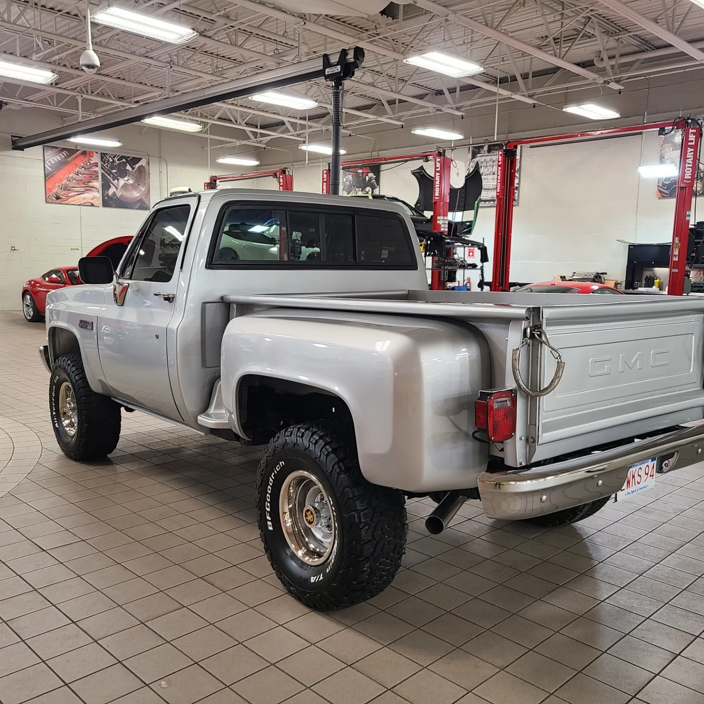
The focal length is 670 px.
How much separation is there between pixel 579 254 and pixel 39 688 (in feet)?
51.9

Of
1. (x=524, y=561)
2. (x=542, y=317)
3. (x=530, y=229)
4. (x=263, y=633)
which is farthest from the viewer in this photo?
(x=530, y=229)

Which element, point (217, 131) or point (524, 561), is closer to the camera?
point (524, 561)

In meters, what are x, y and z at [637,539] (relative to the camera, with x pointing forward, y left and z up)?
(3.90, -1.67, -1.09)

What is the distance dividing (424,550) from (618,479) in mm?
1404

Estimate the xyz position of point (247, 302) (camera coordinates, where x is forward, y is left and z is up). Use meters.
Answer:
(3.54, 0.55, 0.26)

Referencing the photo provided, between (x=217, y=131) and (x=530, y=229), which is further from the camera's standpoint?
(x=217, y=131)

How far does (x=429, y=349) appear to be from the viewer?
8.02 ft

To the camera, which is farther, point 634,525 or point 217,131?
point 217,131

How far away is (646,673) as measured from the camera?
2568mm

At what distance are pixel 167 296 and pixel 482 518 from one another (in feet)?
7.73

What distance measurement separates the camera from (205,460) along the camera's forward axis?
5328 mm

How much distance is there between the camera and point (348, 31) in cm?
1273

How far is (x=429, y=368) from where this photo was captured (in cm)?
243

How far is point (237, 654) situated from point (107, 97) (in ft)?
65.3

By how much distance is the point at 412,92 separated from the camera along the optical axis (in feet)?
61.7

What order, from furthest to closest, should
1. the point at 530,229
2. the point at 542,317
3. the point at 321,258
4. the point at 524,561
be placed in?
the point at 530,229 → the point at 321,258 → the point at 524,561 → the point at 542,317

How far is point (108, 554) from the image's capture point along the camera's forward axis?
3.58m

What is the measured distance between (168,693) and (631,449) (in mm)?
2019

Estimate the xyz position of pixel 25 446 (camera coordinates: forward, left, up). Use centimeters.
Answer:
(568, 278, -80)

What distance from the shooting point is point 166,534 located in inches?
152

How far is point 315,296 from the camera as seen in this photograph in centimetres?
403

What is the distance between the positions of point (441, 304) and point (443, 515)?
85cm
